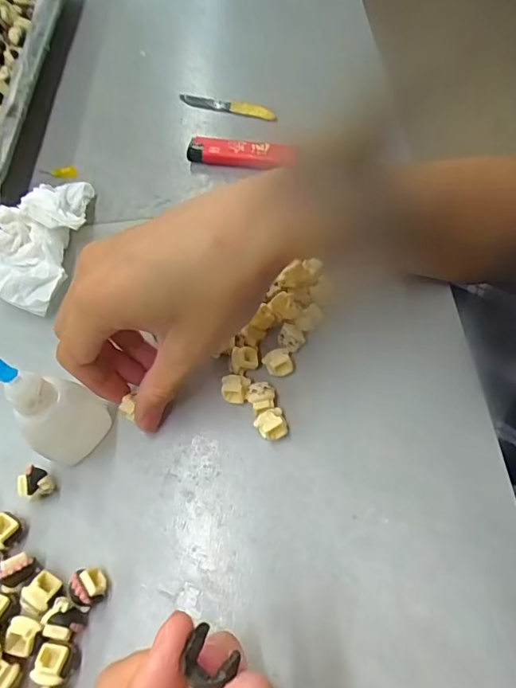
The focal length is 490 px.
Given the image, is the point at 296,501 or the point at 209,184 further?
the point at 209,184

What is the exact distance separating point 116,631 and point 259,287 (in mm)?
162

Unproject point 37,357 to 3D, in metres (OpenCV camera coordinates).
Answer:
(-0.129, 0.008, 0.290)

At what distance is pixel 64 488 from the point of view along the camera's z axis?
249mm

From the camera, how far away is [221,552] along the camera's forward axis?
0.229m

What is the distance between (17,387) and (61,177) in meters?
0.214

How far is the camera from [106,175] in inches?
13.96

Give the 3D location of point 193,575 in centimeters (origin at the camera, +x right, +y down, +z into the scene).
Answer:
(-3.0, 10.6, 22.5)

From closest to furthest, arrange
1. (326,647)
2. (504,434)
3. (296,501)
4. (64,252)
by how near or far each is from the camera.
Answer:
(326,647) < (296,501) < (64,252) < (504,434)

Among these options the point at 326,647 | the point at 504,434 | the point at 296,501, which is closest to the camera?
the point at 326,647

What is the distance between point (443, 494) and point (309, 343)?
0.101m

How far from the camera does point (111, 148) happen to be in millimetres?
371

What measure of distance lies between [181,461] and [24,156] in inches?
10.20

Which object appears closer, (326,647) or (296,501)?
(326,647)

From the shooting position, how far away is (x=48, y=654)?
20.6cm

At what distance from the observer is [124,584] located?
0.226 meters

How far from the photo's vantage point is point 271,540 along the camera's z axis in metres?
0.229

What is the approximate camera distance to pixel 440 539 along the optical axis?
22.2 cm

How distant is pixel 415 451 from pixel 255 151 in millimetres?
223

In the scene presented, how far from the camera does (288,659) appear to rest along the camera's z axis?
207 mm

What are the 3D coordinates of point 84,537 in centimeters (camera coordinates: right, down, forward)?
(-8.3, 9.3, 23.7)

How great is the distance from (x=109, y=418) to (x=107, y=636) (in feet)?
0.331

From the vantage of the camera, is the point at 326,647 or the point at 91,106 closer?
the point at 326,647
